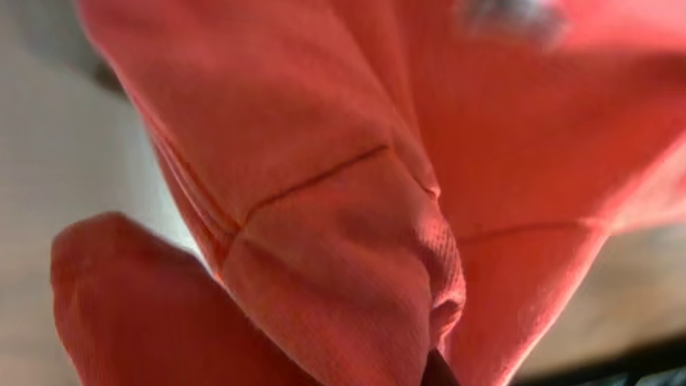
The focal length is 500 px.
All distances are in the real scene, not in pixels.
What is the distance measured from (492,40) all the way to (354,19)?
0.055 meters

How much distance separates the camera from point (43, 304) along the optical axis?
0.752ft

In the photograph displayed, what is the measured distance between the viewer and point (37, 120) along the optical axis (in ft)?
0.577

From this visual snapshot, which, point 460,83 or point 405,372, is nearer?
point 405,372

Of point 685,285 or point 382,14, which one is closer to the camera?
point 382,14

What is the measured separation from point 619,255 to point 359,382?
0.309 m

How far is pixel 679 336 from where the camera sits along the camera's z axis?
443mm

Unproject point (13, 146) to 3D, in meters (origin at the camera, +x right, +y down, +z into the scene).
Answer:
(-0.111, -0.016, 0.180)

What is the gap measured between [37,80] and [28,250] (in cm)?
7.7

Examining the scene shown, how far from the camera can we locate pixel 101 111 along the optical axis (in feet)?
0.586

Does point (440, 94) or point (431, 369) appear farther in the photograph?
point (440, 94)

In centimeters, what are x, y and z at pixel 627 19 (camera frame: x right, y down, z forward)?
(11.5, -7.1, 18.9)

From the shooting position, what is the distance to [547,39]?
18.6cm

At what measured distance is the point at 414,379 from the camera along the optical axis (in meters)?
0.076

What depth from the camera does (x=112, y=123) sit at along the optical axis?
7.18 inches

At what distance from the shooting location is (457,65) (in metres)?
0.183
